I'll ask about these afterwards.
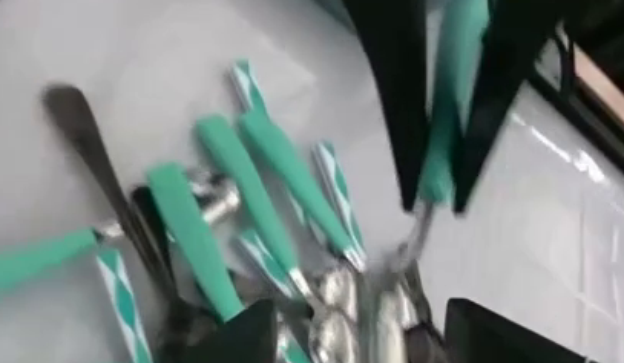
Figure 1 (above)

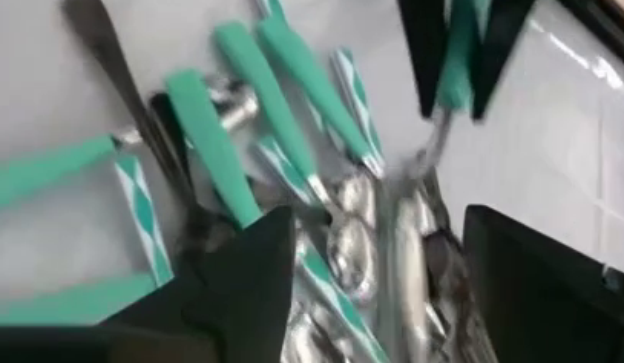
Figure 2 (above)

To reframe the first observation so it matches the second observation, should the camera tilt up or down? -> Down.
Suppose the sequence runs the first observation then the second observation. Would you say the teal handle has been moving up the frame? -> Yes.
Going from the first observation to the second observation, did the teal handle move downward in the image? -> No.
